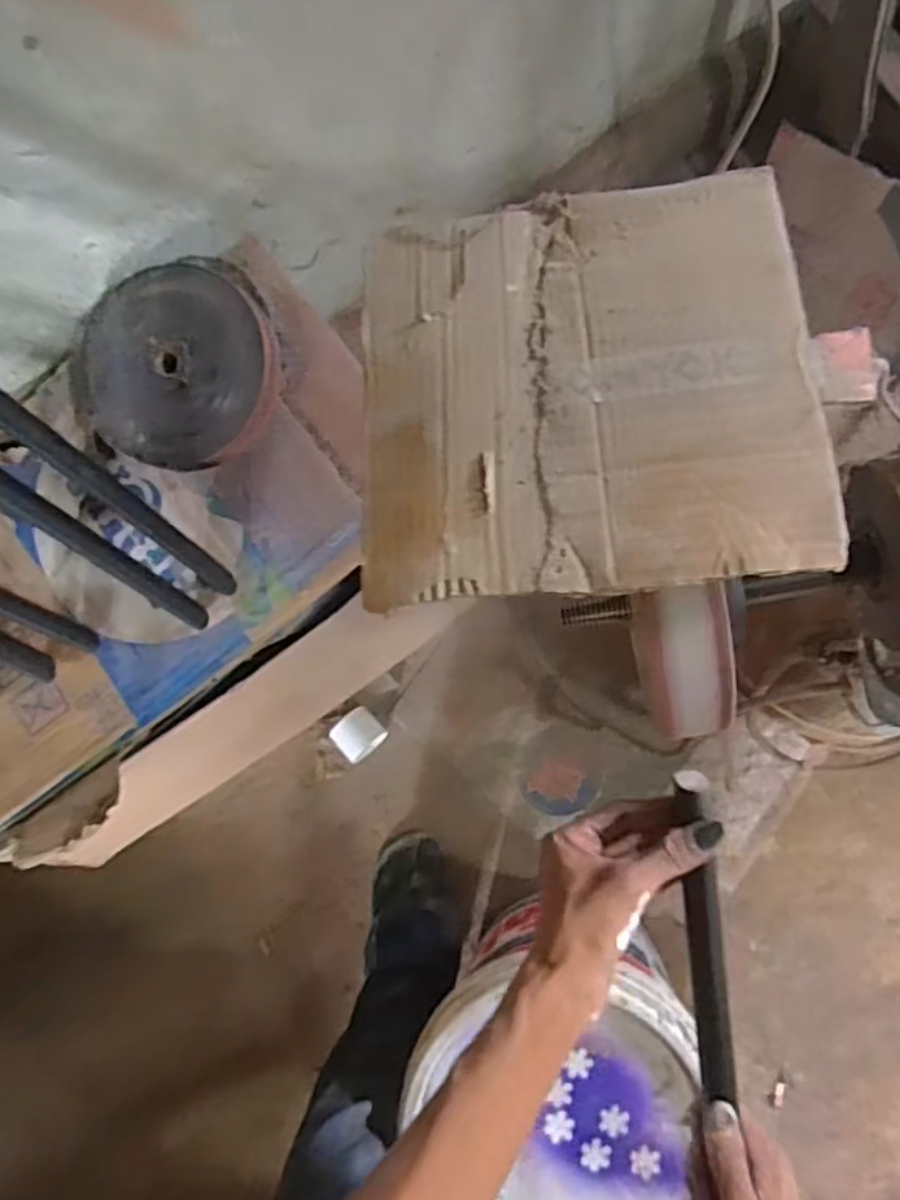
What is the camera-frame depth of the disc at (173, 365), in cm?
75.2
